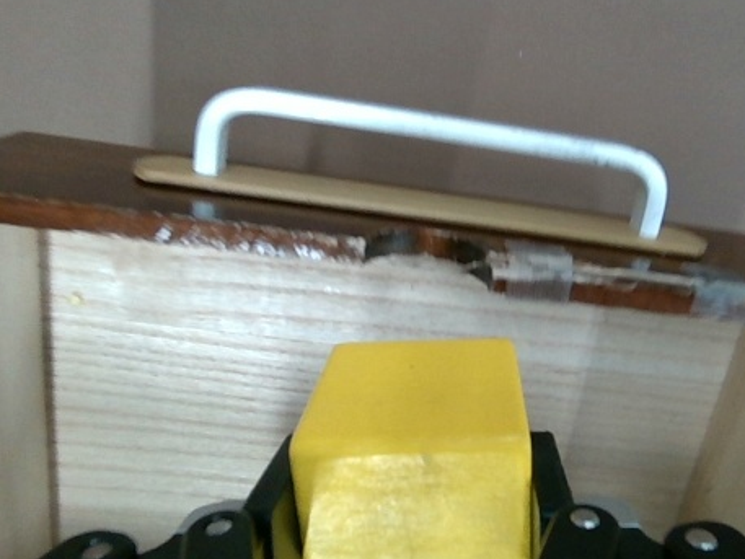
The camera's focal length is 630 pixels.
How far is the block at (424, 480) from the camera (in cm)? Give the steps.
True size ≈ 4.7 cm
Edges: (294, 484), (530, 478)
Size in pixels = √((530 - 294)² + (484 - 478)²) = 236 px
Depth = focal length × true size / size in pixels = 630 × 4.7 / 236 = 12.5 cm
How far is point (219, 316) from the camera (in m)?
0.263
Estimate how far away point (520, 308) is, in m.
0.272
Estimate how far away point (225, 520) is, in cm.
11.5
